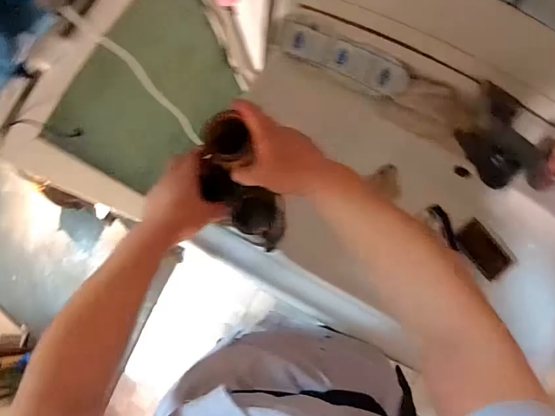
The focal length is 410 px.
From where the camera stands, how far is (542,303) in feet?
1.97

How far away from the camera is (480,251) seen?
28.40 inches

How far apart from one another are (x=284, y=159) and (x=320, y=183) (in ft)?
0.16

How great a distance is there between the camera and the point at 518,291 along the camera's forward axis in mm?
654

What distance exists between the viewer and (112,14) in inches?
20.21

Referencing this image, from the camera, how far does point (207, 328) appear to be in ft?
4.18

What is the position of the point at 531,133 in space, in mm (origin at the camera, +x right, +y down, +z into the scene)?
(413, -132, 567)

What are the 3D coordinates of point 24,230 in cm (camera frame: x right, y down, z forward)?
(-110.2, 7.5, 152.3)

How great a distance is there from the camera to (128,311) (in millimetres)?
358

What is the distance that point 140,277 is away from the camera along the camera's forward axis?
0.37m

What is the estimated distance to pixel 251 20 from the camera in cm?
71.0

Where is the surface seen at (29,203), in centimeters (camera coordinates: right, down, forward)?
(-107.1, -3.8, 152.8)

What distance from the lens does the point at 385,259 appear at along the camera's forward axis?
33.7 centimetres
